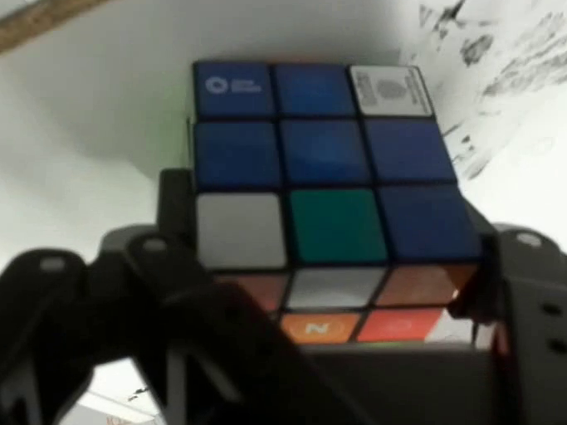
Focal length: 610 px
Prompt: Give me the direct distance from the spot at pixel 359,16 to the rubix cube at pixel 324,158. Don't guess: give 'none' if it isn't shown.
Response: 0.039 m

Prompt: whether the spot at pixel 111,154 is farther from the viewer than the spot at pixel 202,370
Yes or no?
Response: Yes

